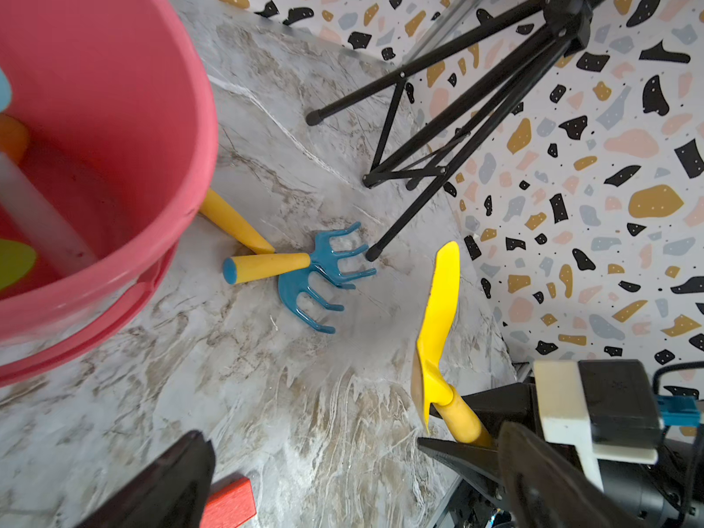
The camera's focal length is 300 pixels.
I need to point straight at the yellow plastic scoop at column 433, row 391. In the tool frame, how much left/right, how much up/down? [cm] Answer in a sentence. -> Go 4.6 centimeters right and 5.1 centimeters down.
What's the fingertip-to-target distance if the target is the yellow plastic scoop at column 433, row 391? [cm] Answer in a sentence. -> It's 9.6 centimeters.
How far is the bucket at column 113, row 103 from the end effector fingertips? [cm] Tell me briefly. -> Estimated at 24.9 centimeters.
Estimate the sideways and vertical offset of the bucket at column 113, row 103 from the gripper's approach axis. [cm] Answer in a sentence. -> The gripper should go 16.3 centimeters left and 9.5 centimeters up.
